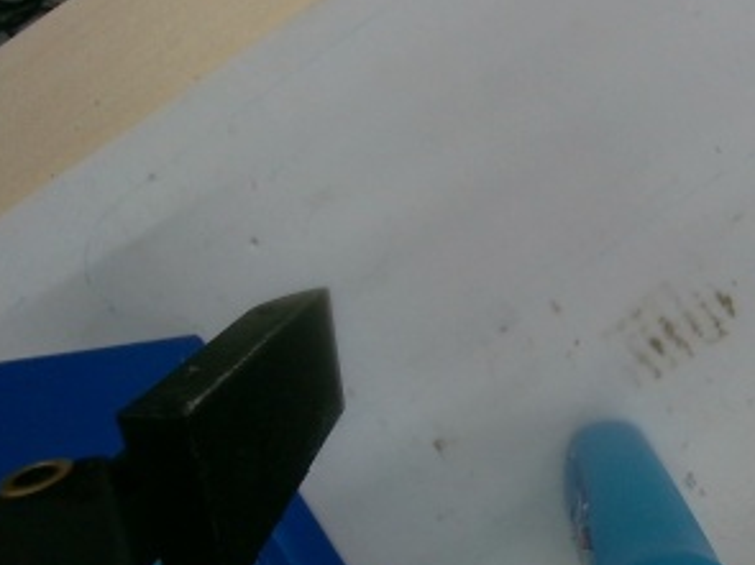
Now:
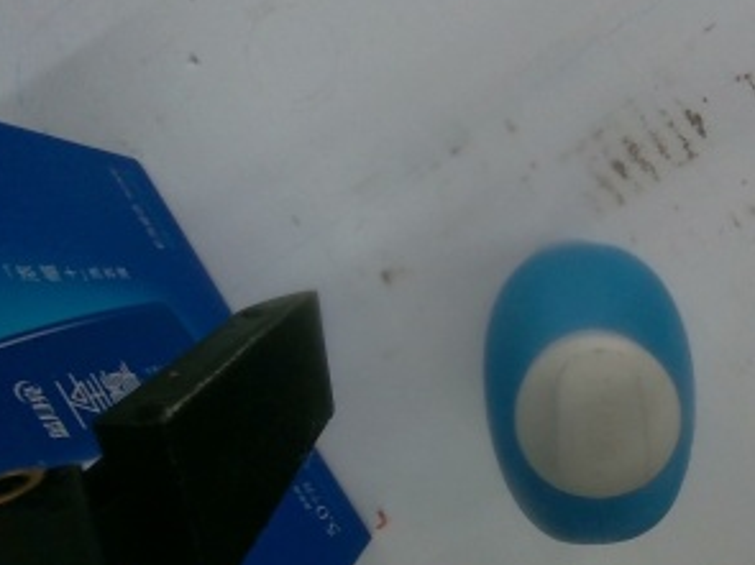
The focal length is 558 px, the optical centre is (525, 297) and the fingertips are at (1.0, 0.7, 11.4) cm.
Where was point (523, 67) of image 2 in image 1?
[566, 253]
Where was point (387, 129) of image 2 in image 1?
[439, 308]
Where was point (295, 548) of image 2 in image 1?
out of view
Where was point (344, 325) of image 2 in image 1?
[397, 491]
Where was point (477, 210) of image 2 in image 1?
[524, 384]
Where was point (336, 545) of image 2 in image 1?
out of view
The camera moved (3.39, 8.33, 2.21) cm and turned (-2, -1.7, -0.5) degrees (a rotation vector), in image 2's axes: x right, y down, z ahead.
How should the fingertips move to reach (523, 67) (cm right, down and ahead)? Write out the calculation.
Same point in image 1: (566, 253)
Lens distortion: small
With the camera's turn undone = (566, 253) rotated by (2, 1.7, 0.5) degrees = (583, 234)
Parallax in y = 234 − 67 = 167 px
Pixels from centre = 234 − 297 = -63 px
Depth = (focal length × move down − pixels from centre × move ahead) ÷ parallax = (558 × 8.33 − (-63) × 2.21) ÷ 167 = (4648.14 − (-139.23)) ÷ 167 = 4787.37 ÷ 167 = 28.7 cm
Right of the camera = (x − centre x) × depth ÷ focal length = (523 − 525) × 28.7 ÷ 558 = -0.1 cm
Down from the camera = (y − centre y) × depth ÷ focal length = (67 − 297) × 28.7 ÷ 558 = -11.8 cm
From the fingertips = (right, down, depth) − fingertips = (-0.1, -11.8, 28.7) − (1.0, 0.7, 11.4) = (-1.1, -12.5, 17.3) cm
Between the fingers? no
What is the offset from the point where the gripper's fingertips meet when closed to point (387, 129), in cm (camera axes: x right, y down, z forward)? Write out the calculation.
Same point in image 1: (439, 308)
Lens distortion: small
With the camera's turn undone = (439, 308) rotated by (2, 1.7, 0.5) degrees = (456, 288)
Parallax in y = 288 − 129 = 159 px
Pixels from centre = 288 − 297 = -9 px
Depth = (focal length × move down − pixels from centre × move ahead) ÷ parallax = (558 × 8.33 − (-9) × 2.21) ÷ 159 = (4648.14 − (-19.89)) ÷ 159 = 4668.03 ÷ 159 = 29.4 cm
Right of the camera = (x − centre x) × depth ÷ focal length = (387 − 525) × 29.4 ÷ 558 = -7.3 cm
Down from the camera = (y − centre y) × depth ÷ focal length = (129 − 297) × 29.4 ÷ 558 = -8.9 cm
From the fingertips = (right, down, depth) − fingertips = (-7.3, -8.9, 29.4) − (1.0, 0.7, 11.4) = (-8.3, -9.6, 18.0) cm
Between the fingers? no
